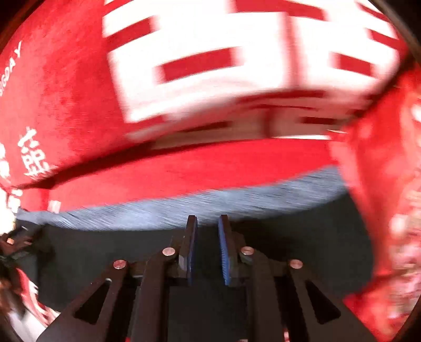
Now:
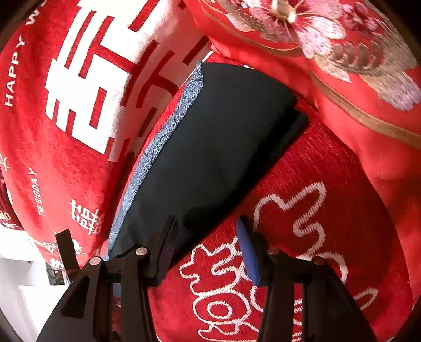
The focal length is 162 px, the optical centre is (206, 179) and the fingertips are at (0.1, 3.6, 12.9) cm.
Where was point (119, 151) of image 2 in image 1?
[153, 137]
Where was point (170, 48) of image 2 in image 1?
[317, 107]
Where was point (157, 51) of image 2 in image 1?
[312, 100]
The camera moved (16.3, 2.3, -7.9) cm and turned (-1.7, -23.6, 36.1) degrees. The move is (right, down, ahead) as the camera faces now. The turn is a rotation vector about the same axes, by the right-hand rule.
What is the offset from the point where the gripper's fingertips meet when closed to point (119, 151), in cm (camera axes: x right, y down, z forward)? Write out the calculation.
Match in image 1: (153, 137)
Lens distortion: too large to triangulate
Depth: about 29.3 cm
Right of the camera: about -17.7 cm
Down from the camera: about -5.7 cm
From the fingertips = (right, down, depth) - fingertips = (-17.7, -5.7, 29.3) - (0.1, 3.6, 12.9) = (-17.8, -9.3, 16.4) cm
Between the fingers? no
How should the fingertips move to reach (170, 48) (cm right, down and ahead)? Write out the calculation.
Match in image 1: (317, 107)
Lens distortion: too large to triangulate
Depth: about 18.9 cm
Right of the camera: about -5.8 cm
Down from the camera: about -20.6 cm
From the fingertips = (right, down, depth) - fingertips = (-5.8, -20.6, 18.9) - (0.1, 3.6, 12.9) = (-5.9, -24.2, 6.0) cm
Between the fingers? no
